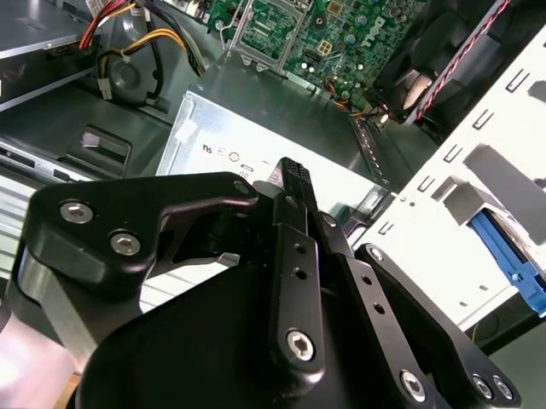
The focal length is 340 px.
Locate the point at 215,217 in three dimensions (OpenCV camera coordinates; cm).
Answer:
(-1.8, 0.5, 10.7)

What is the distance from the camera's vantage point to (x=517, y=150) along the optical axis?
0.357m

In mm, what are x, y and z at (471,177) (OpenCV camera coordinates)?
(225, -28, 377)

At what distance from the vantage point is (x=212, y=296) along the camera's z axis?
0.251 feet

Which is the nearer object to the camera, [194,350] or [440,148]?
[194,350]

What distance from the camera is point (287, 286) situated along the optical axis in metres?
0.077

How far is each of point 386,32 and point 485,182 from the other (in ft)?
0.589

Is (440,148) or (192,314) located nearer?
(192,314)

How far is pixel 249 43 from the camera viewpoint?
297 millimetres

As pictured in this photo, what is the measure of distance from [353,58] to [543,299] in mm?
253

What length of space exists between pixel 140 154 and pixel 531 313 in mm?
2044

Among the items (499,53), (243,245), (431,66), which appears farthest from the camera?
(431,66)

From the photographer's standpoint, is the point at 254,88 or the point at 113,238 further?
the point at 254,88

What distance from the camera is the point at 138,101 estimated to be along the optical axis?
13.53 inches

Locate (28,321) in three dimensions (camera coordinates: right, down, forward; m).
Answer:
(-0.058, 0.029, 0.080)

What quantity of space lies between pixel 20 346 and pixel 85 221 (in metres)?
0.429

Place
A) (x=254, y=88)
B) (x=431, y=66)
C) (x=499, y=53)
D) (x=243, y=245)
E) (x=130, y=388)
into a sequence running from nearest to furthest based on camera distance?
(x=130, y=388) → (x=243, y=245) → (x=499, y=53) → (x=431, y=66) → (x=254, y=88)

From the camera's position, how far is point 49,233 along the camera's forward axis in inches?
2.59

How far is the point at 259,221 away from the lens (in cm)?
11.7

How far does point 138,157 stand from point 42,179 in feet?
0.275

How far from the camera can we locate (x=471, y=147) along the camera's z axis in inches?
7.18

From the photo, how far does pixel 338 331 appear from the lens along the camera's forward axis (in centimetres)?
8.2

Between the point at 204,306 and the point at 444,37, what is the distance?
207mm
